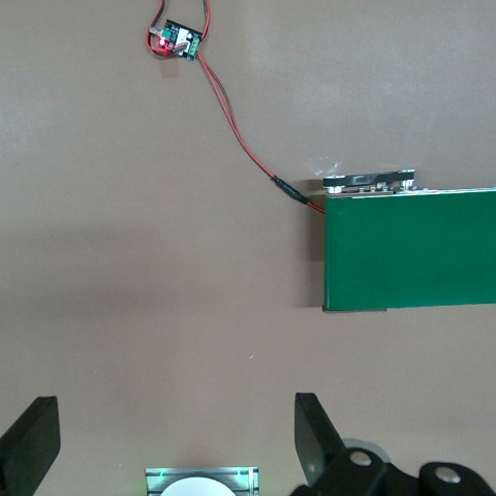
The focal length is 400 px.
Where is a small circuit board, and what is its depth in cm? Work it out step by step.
Location: (179, 38)
Opposite edges: (161, 32), (197, 47)
Apparent size = sqrt((197 - 161)^2 + (47 - 32)^2) = 39 px
Actual size: about 4.9 cm
Depth = focal length * actual size / apparent size = 400 * 4.9 / 39 = 50.3 cm
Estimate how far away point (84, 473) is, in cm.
69.6
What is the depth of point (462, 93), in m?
0.519
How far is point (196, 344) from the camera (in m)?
0.625
